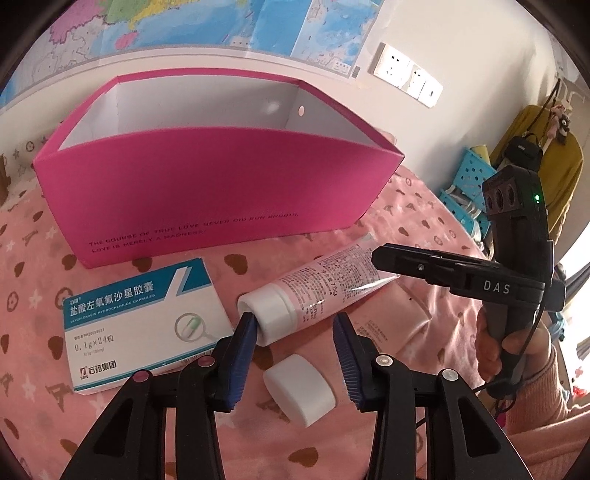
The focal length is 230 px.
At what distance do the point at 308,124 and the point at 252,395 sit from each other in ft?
1.088

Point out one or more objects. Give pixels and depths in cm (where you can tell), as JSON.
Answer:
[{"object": "loose white oval cap", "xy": [298, 387], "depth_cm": 10.2}, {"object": "pink cloth", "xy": [37, 295]}, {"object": "pink tube", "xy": [324, 281], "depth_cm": 14.4}, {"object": "open-topped magenta box", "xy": [221, 192], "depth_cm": 13.7}, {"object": "blue basket", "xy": [472, 177], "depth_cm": 60.5}, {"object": "blue-and-white medicine box", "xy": [140, 317], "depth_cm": 10.7}]

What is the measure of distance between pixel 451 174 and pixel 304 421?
0.950m

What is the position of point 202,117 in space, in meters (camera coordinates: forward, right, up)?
(0.269, -0.137, 0.207)

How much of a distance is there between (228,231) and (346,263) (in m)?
0.092

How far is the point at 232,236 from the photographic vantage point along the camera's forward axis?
0.584 feet

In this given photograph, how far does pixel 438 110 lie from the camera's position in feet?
1.417

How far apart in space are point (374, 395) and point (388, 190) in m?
0.333

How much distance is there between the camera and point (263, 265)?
0.591 ft

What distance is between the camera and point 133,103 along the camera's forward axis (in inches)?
7.64

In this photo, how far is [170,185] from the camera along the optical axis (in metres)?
0.114

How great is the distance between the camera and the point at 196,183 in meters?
0.122

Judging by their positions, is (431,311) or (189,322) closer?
(189,322)

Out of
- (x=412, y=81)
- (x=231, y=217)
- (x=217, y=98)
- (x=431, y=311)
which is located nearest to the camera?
(x=231, y=217)

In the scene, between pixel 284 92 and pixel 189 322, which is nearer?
pixel 189 322

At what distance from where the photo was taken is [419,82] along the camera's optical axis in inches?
13.74

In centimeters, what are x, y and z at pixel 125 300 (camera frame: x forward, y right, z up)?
(10.9, -10.4, -2.6)

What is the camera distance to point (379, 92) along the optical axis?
36.1cm
